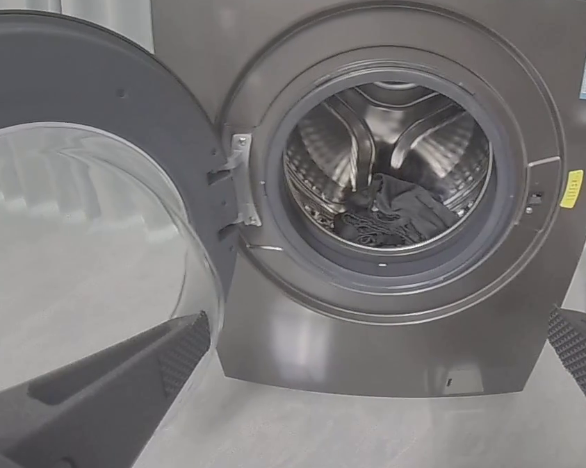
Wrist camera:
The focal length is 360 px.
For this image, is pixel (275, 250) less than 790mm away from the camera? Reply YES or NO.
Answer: YES
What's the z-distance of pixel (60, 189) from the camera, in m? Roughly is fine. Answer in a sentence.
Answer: The z-distance from the camera to pixel (60, 189) is 0.30m.
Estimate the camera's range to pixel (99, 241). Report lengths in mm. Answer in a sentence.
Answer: The distance between the lens and pixel (99, 241) is 346mm.
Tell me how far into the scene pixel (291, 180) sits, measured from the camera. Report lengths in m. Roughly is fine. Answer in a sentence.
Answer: Pixel (291, 180) has a depth from the camera of 0.55m.
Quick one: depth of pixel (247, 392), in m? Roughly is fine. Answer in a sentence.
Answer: Pixel (247, 392) appears at a camera distance of 0.75m.
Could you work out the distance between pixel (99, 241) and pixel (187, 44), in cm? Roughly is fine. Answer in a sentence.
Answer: The straight-line distance between pixel (99, 241) and pixel (187, 44) is 24cm.
